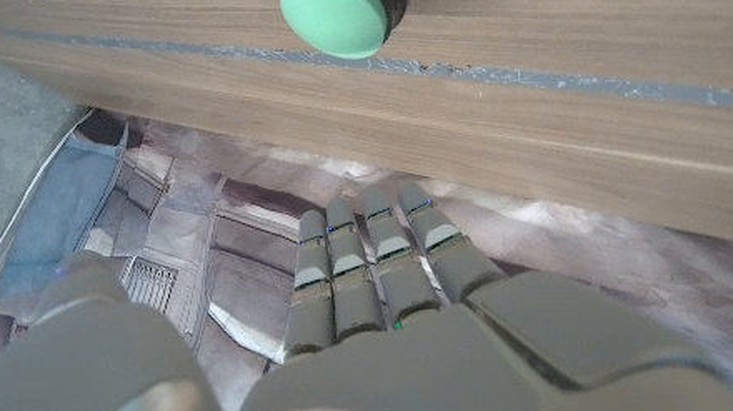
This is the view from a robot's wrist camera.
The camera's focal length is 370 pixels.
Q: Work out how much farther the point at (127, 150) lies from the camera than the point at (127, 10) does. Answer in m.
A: The point at (127, 150) is 0.383 m farther back.
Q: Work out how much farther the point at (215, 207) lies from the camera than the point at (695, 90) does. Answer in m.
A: The point at (215, 207) is 0.355 m farther back.
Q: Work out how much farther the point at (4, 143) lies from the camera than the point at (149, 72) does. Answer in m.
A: The point at (4, 143) is 0.180 m farther back.
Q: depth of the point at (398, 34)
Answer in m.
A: I'd estimate 0.299 m.
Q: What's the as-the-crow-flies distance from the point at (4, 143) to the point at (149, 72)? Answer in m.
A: approx 0.465 m
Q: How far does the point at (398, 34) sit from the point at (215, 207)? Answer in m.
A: The distance is about 0.451 m.
